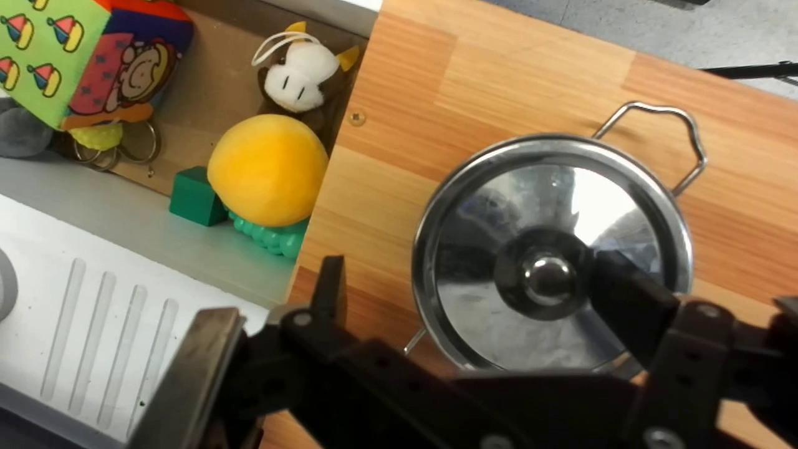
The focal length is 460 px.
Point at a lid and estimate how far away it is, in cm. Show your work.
Pixel: (550, 200)
Endpoints: (414, 251), (691, 253)
Apparent span = sqrt((691 - 414)^2 + (253 - 251)^2) = 277 px
Physical span ≈ 9.3 cm
Distance = focal length * physical span / apparent span = 460 * 9.3 / 277 = 15.4 cm
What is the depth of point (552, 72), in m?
0.194
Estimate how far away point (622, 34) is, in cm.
70.7
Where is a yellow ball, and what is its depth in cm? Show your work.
Pixel: (267, 166)
Endpoints: (248, 221), (285, 116)
Apparent span = sqrt((285 - 248)^2 + (221 - 116)^2) = 111 px
Physical span ≈ 6.2 cm
Distance = focal length * physical span / apparent span = 460 * 6.2 / 111 = 25.7 cm
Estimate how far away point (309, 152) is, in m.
0.256
